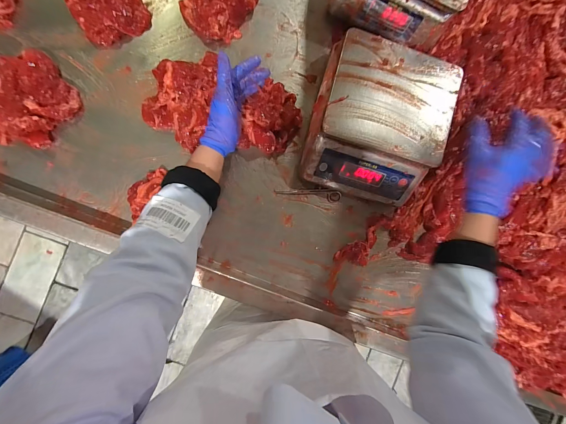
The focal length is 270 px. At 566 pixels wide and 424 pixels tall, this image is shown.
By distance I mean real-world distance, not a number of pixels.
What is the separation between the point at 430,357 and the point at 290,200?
33.8 cm

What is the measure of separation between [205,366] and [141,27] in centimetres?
59.6

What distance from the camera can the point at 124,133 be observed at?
1.647 feet

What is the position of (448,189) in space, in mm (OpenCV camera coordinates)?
(344, -46, 551)

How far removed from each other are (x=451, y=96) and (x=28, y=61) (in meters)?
0.747

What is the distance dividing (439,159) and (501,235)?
0.741 ft

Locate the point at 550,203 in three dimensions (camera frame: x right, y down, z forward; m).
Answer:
(0.489, -0.015, 0.485)

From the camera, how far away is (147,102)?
49.9cm

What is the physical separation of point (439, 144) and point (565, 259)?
0.320 m

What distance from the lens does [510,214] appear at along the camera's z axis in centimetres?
51.7

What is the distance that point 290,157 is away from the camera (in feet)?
1.781

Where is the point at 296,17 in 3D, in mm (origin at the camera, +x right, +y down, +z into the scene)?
(29, -405, 552)

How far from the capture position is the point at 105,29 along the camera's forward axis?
482mm

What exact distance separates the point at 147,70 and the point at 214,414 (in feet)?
1.868

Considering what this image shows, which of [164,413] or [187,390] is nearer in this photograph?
[164,413]

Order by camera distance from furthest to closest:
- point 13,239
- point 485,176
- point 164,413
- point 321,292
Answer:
point 13,239 > point 321,292 > point 485,176 > point 164,413

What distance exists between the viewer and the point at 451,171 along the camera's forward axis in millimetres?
541

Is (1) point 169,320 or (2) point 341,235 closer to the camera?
(1) point 169,320

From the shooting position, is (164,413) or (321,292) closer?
(164,413)

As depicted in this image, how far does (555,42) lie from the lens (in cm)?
56.1

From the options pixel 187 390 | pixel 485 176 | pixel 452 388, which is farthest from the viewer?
pixel 485 176

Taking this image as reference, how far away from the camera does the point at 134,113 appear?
505mm

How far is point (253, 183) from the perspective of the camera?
20.92 inches
